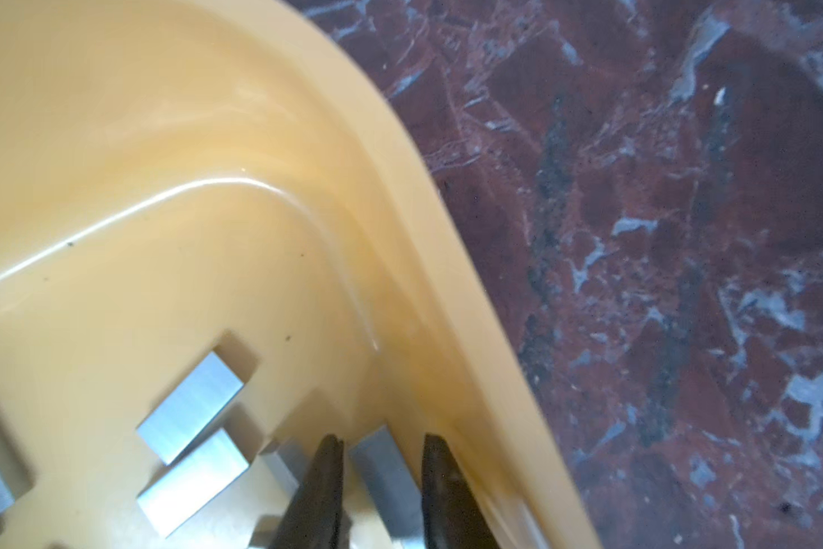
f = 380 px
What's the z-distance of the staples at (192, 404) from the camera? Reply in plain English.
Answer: Relative to the camera, the staples at (192, 404) sits at a depth of 100 mm.
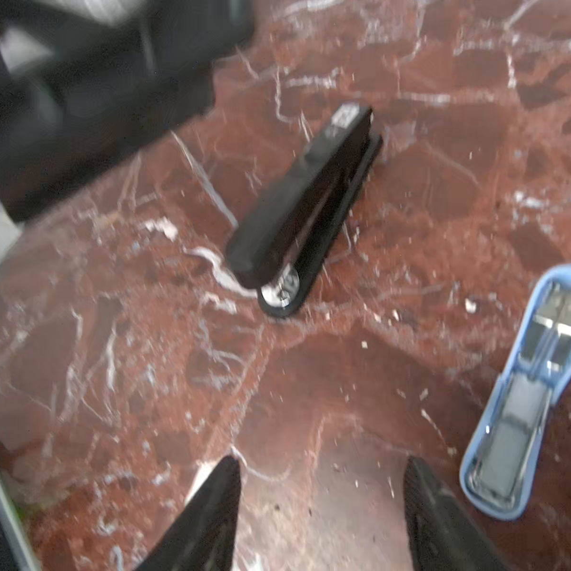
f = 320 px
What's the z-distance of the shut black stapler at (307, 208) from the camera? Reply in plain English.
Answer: Relative to the camera, the shut black stapler at (307, 208) sits at a depth of 198 mm.
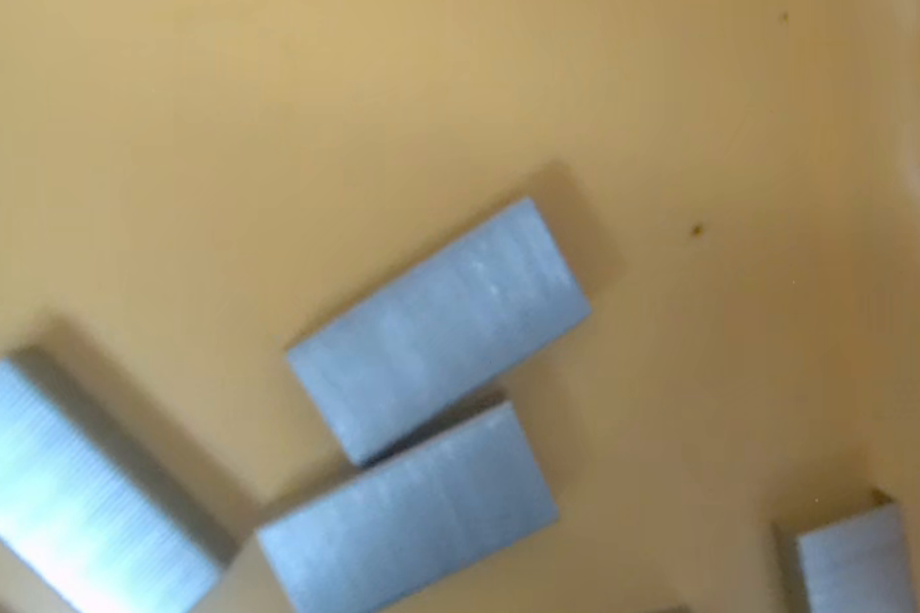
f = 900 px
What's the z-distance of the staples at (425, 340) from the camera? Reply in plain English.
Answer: Relative to the camera, the staples at (425, 340) sits at a depth of 86 mm.
